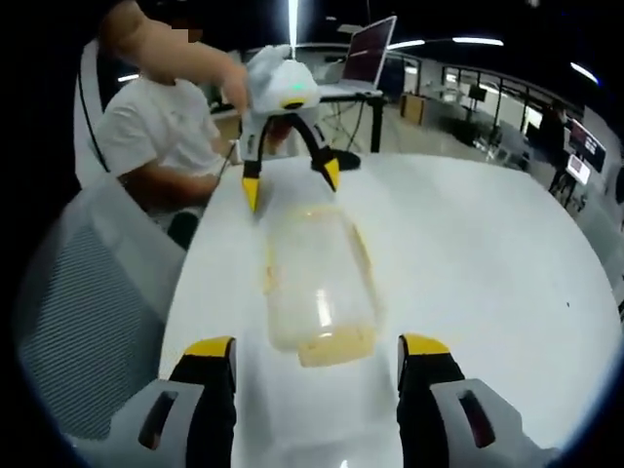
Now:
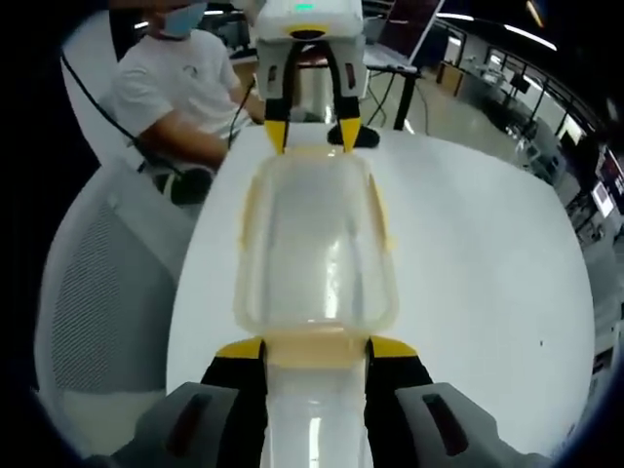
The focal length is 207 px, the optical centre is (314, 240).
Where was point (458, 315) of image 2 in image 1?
[480, 299]
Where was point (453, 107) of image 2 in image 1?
[421, 136]
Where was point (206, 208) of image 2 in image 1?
[195, 240]
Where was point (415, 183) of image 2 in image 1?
[403, 193]
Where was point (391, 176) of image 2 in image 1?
[378, 190]
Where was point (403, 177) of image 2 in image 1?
[389, 190]
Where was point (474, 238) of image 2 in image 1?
[471, 229]
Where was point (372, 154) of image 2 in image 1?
[356, 175]
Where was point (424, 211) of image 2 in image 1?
[417, 214]
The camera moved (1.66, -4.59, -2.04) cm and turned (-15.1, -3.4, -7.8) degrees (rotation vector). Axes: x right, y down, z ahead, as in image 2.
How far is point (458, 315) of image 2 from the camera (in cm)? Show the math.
Same point in image 1: (480, 299)
Lens distortion: too large to triangulate
Depth ≈ 20.4 cm
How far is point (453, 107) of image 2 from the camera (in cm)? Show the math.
Same point in image 1: (421, 136)
Lens distortion: too large to triangulate
Depth ≈ 232.7 cm
